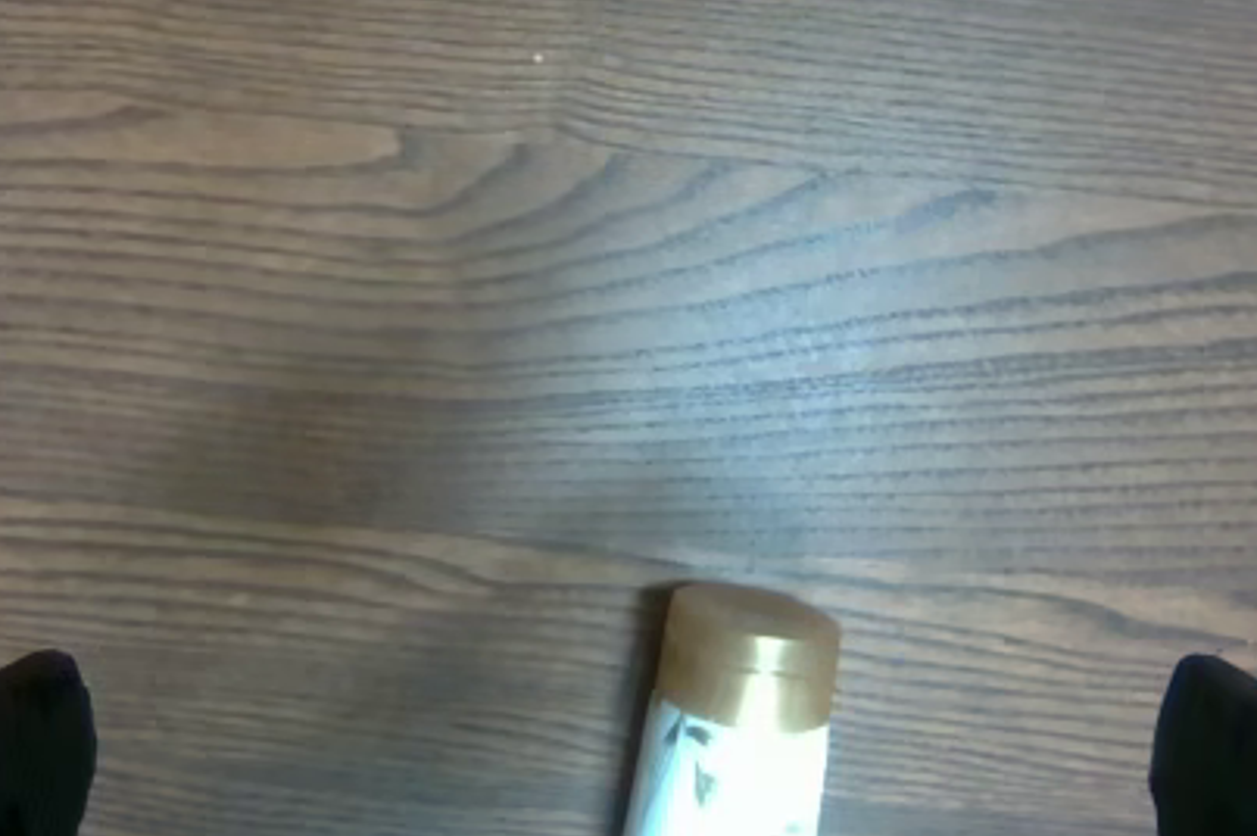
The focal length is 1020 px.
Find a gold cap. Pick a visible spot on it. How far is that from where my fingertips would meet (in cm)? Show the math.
Where the fingertips would meet: pixel (599, 714), depth: about 9.5 cm
Gold cap: pixel (747, 644), depth: about 26.0 cm
Forward = object depth - fingertip depth = 26.0 - 9.5 = 16.5 cm
Right of the fingertips: about 3.6 cm
Down from the fingertips: about 4.0 cm
Straight-line distance = sqrt(forward^2 + right^2 + down^2) = sqrt(16.5^2 + 3.6^2 + 4.0^2) = 17.4 cm
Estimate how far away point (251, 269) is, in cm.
30.7
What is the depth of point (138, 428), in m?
0.30
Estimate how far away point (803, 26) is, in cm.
31.8
